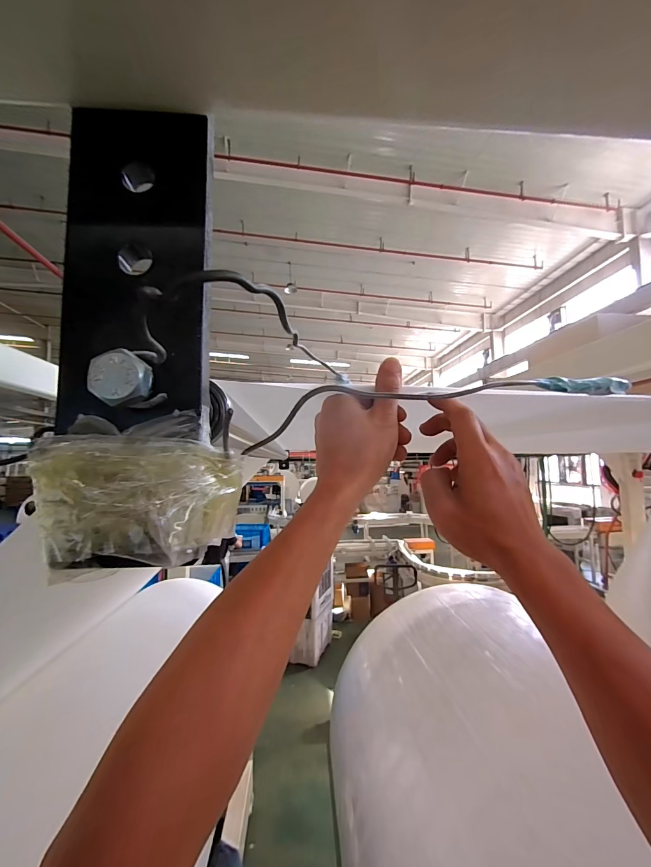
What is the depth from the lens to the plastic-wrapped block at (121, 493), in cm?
18.0
